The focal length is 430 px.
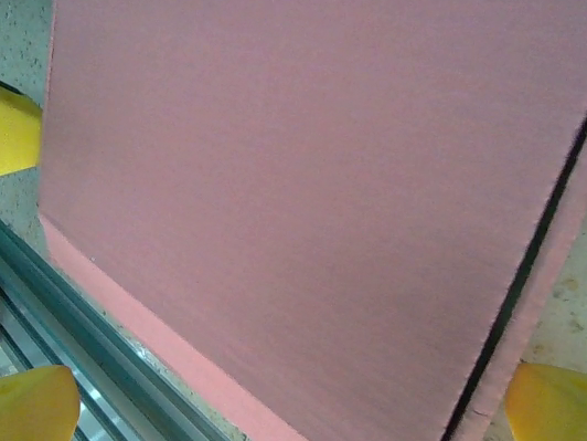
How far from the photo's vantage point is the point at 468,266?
0.273 feet

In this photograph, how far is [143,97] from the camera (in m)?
0.145

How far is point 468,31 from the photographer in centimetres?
8.1

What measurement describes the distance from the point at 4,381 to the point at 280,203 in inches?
2.76

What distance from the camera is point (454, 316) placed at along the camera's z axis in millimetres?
86

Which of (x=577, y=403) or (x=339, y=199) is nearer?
(x=577, y=403)

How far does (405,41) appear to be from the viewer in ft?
0.292

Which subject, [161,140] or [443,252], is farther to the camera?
[161,140]

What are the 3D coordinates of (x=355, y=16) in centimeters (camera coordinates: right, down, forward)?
(1.4, -4.5, 9.6)

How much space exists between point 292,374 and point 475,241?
0.060 metres

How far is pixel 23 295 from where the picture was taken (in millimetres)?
300

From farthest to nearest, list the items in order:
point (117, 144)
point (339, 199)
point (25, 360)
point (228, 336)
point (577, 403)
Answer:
point (25, 360) → point (117, 144) → point (228, 336) → point (339, 199) → point (577, 403)

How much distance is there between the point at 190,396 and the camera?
189 mm

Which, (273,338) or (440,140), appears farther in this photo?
(273,338)

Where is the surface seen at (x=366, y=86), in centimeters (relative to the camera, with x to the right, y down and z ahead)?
(1.6, -2.9, 9.5)

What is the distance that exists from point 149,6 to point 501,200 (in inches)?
4.81

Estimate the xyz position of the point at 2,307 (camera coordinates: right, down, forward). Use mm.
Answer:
(-224, 67, 324)

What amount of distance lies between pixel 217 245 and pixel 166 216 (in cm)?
2.6

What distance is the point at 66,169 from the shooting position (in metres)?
0.183

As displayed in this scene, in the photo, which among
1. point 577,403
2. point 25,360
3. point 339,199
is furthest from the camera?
point 25,360

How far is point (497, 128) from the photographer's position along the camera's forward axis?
0.259ft

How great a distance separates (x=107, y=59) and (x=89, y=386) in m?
0.185

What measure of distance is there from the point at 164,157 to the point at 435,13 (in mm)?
92
